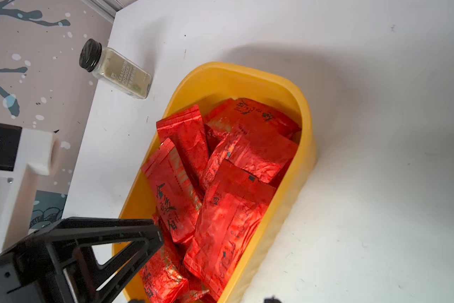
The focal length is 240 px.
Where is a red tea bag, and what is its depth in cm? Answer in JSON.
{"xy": [239, 197], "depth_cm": 18.8}
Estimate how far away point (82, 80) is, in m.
0.596
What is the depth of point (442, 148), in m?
0.169
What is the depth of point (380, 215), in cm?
18.4
